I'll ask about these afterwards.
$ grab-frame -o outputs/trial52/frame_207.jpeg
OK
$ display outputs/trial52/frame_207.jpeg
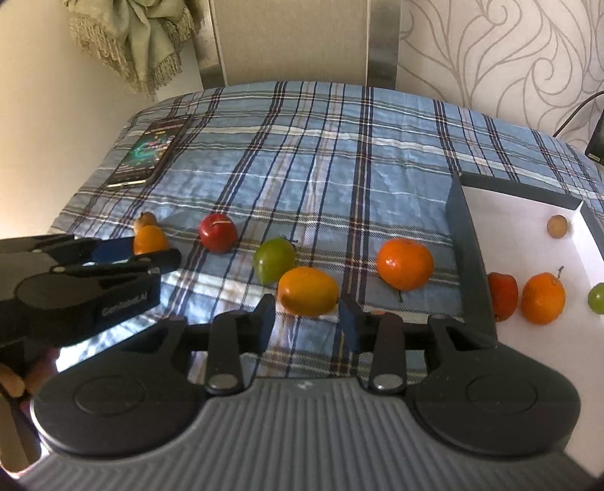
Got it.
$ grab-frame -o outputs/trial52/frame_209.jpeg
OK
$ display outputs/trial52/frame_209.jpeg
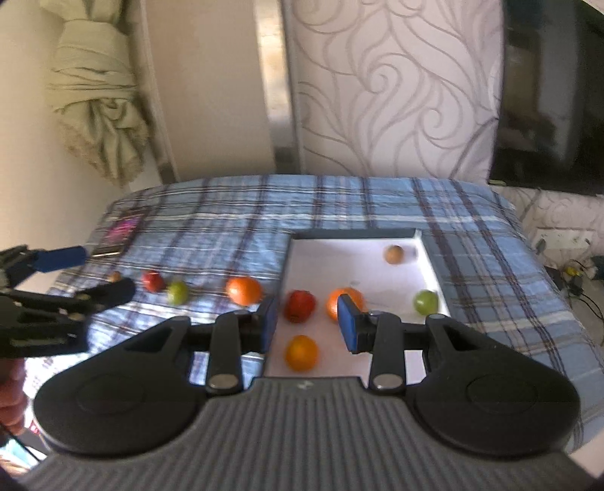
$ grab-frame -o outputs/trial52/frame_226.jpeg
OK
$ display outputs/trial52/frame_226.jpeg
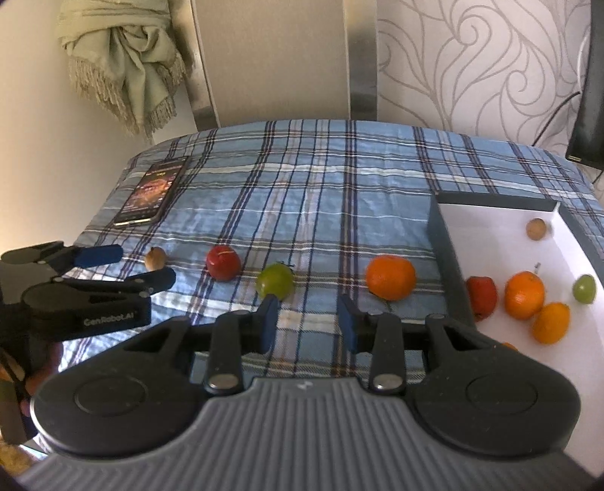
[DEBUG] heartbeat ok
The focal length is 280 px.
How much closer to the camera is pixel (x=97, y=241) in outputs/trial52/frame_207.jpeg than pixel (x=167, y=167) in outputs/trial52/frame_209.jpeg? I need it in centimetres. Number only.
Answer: 50.4
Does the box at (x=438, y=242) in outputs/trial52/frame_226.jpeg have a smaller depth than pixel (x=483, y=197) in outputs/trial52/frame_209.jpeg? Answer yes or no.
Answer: yes
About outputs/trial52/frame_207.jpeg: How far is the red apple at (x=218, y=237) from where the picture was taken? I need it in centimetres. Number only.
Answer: 20.5
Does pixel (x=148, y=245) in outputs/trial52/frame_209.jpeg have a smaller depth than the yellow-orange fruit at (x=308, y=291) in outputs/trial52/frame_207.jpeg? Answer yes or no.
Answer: no
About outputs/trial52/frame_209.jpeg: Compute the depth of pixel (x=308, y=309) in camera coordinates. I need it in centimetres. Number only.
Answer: 27.7
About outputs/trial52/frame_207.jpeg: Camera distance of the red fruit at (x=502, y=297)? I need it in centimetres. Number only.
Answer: 14.4
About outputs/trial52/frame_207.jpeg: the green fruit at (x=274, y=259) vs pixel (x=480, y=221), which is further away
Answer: pixel (x=480, y=221)
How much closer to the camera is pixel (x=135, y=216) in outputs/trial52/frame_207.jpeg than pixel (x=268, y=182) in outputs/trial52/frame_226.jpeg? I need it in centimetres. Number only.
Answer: 9.8
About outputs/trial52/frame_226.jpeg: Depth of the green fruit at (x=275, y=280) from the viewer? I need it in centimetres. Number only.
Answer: 21.3
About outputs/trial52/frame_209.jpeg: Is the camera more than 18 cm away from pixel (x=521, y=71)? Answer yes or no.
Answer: yes
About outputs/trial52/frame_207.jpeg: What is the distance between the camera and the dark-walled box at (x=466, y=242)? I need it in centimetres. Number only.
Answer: 17.7
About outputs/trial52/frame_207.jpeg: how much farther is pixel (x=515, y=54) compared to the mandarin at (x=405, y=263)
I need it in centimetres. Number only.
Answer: 17.0
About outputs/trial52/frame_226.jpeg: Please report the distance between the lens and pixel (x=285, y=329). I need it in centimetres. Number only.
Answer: 20.3
